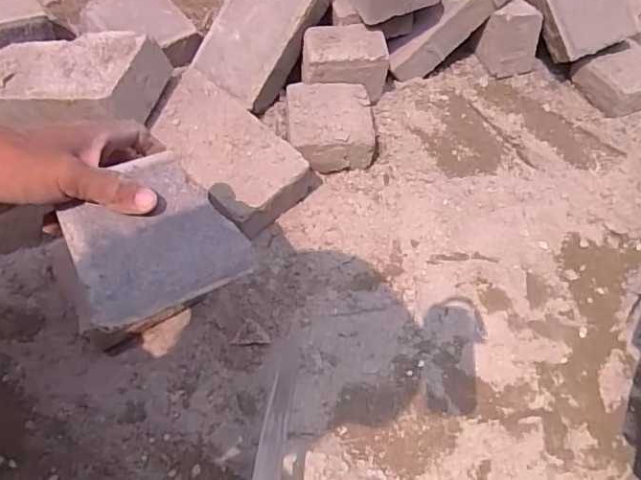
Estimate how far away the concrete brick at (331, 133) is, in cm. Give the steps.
Edge pixels: (287, 130), (376, 130)
Real size ≈ 11.6 cm
Size in pixels = 376 − 287 = 89 px
Focal length ≈ 550 px
Distance = focal length × real size ÷ size in pixels = 550 × 11.6 ÷ 89 = 71.7 cm
